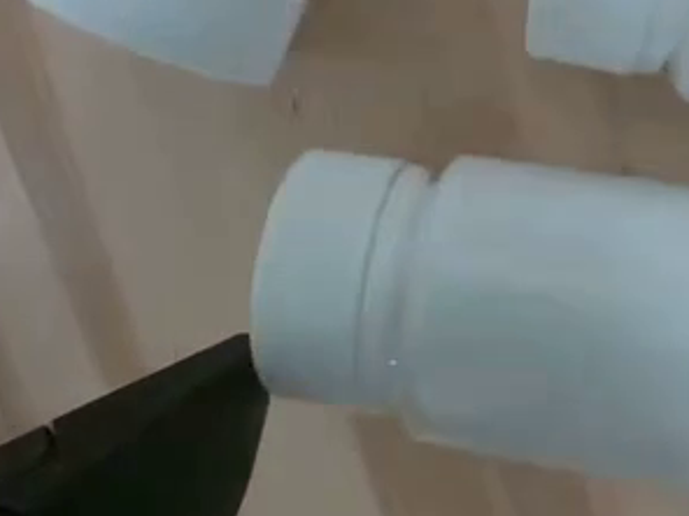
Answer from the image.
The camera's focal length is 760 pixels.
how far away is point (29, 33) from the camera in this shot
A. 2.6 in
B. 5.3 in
B.
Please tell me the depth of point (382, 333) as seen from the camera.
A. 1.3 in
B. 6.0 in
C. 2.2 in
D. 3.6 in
D.
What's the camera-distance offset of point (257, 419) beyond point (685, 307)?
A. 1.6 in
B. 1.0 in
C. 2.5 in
B.
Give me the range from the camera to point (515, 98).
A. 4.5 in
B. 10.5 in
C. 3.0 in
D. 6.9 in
A.
